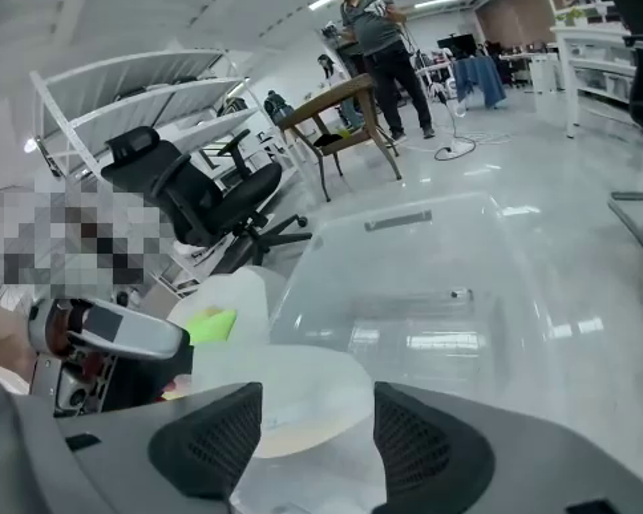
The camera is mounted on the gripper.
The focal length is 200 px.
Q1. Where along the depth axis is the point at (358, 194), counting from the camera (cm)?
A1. about 141.5 cm

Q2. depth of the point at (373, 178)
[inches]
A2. about 59.2 in

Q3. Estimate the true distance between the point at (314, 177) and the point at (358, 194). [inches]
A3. about 42.3 in

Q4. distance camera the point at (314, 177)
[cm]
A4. about 231.0 cm

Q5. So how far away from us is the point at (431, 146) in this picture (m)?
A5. about 1.538 m

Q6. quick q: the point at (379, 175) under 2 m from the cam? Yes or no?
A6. yes

